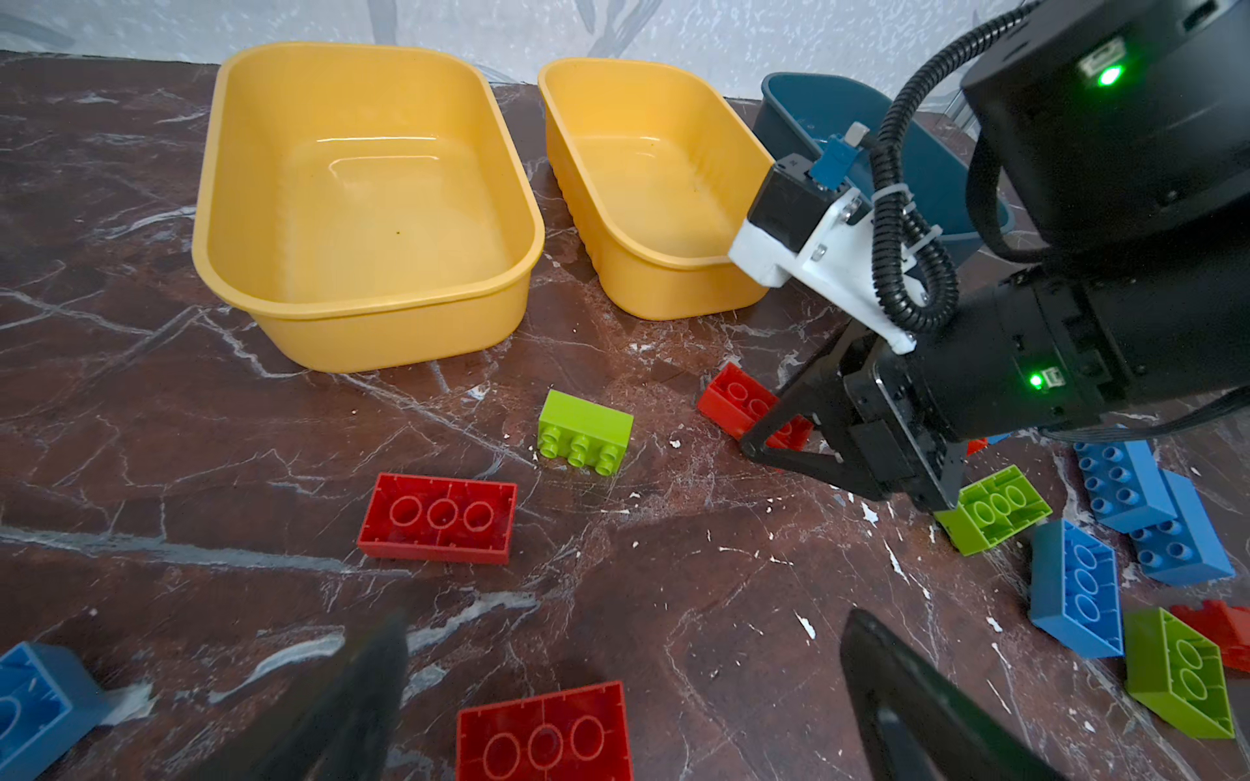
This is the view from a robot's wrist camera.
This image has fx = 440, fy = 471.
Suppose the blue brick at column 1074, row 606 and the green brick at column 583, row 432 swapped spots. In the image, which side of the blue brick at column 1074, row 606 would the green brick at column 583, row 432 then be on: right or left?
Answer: right
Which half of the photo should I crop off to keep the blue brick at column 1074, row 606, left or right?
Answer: left
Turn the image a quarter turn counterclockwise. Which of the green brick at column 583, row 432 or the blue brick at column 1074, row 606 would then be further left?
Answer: the green brick
